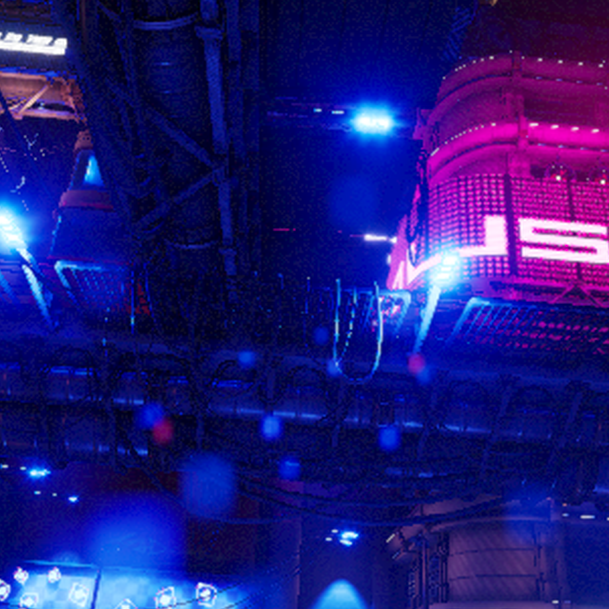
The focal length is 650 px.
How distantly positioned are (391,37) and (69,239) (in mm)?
28949

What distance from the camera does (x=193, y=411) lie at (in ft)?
46.3

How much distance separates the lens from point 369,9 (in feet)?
48.3

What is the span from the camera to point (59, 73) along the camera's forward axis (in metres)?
44.5

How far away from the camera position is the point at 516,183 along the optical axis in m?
31.0

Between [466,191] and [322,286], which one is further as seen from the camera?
[466,191]

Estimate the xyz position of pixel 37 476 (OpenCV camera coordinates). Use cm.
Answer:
(-1339, 876, 3161)

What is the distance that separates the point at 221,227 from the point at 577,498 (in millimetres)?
10426

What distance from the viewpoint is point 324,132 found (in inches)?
697

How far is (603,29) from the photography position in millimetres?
45814

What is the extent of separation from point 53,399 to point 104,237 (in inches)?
1064

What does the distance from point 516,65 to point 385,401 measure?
27.9 metres

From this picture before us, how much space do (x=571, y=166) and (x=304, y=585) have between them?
26640 mm

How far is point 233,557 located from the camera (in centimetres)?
3013

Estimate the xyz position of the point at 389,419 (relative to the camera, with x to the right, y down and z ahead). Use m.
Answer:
(1.86, 2.60, 13.96)

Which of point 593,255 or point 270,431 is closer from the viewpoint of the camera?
point 270,431

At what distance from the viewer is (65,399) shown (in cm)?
1402

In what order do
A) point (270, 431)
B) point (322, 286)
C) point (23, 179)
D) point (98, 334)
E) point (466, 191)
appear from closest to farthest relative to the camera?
1. point (322, 286)
2. point (98, 334)
3. point (270, 431)
4. point (466, 191)
5. point (23, 179)

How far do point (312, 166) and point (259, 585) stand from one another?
65.1 ft

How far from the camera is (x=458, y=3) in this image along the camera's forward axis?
14.4m

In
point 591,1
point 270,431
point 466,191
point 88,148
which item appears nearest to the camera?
point 270,431

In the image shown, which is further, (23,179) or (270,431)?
(23,179)

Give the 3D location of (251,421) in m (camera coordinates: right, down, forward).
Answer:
(-1.22, 2.80, 14.79)
